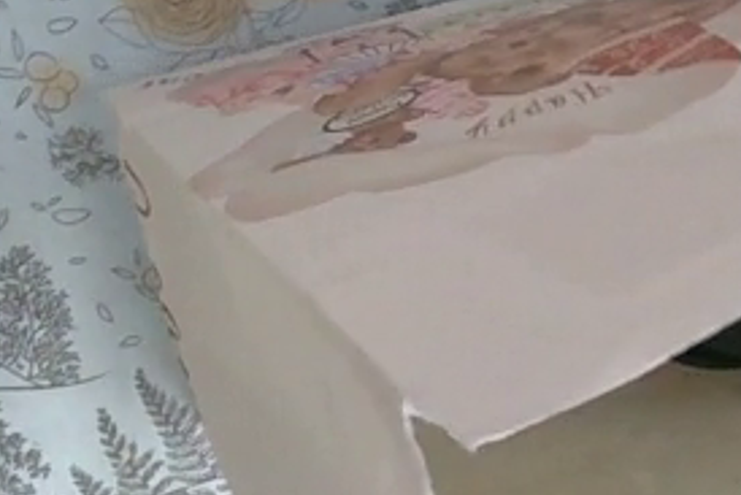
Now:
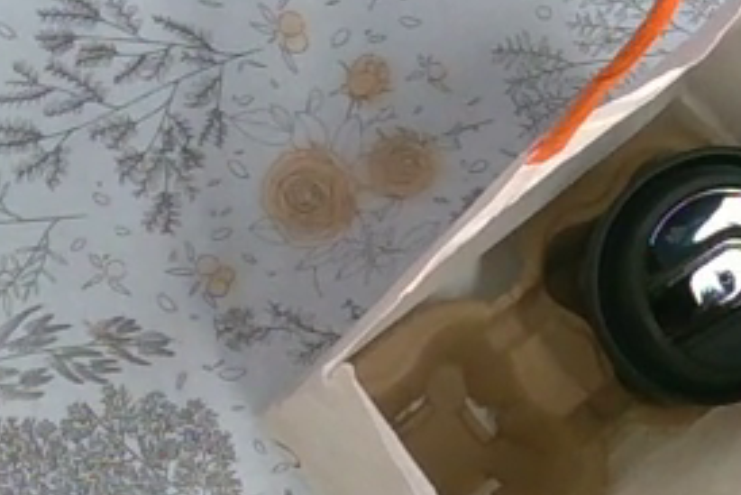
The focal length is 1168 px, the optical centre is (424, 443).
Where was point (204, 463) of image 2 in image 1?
[30, 330]
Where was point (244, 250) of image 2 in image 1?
[92, 50]
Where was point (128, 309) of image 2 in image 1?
out of view
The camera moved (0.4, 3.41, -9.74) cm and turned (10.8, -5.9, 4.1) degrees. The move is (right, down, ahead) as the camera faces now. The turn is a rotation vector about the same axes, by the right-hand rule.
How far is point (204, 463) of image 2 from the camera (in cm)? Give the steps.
In image 1: (30, 330)
Lens distortion: small
With the camera's turn undone = (30, 330) rotated by (-10.8, 5.9, -4.1) degrees = (161, 574)
Disparity in y = 574 − 463 = 111 px
Pixels from centre = 574 − 443 = 131 px
Depth = (focal length × move down − pixels from centre × move ahead) ÷ disparity = (1168 × 3.41 − 131 × (-9.74)) ÷ 111 = (3982.88 − (-1275.94)) ÷ 111 = 5258.82 ÷ 111 = 47.4 cm
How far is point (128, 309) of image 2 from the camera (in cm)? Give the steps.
In image 1: out of view, so can't triangulate
Depth by eye ≈ 47.3 cm
